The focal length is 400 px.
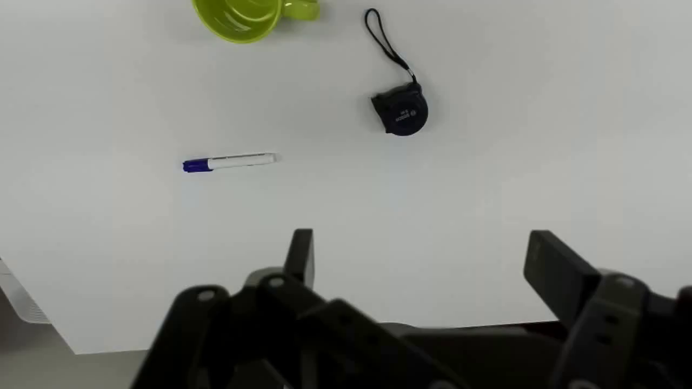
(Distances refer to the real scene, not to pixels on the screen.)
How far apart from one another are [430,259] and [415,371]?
0.635 meters

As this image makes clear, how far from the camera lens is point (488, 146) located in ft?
1.864

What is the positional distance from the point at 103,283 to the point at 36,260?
0.112 metres

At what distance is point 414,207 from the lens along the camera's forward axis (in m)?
0.629

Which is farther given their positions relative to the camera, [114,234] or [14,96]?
[114,234]

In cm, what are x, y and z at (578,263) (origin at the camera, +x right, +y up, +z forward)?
(7.3, -2.2, 12.7)

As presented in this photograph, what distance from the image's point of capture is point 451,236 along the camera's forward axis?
66.1cm

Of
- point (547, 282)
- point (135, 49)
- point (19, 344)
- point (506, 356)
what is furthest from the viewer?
point (19, 344)

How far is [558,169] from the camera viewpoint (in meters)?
0.591

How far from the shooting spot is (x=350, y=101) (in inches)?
20.88

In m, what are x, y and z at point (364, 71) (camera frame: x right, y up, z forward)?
(0.020, 0.160, 0.508)

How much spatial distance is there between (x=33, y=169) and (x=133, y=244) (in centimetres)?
17.8

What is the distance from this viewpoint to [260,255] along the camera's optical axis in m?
0.682

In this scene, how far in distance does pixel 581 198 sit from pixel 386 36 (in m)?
0.398

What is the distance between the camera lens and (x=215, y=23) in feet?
1.318

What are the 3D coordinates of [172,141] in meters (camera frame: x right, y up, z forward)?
(-0.249, 0.077, 0.561)

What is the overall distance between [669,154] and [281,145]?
1.841 ft

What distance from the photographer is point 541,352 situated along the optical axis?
0.297 feet

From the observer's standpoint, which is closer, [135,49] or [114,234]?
[135,49]

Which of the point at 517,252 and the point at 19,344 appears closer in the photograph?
the point at 517,252

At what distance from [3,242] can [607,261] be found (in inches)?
40.56

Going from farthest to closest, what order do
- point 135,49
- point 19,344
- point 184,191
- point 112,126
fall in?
point 19,344 → point 184,191 → point 112,126 → point 135,49

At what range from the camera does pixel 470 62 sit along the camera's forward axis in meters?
0.503
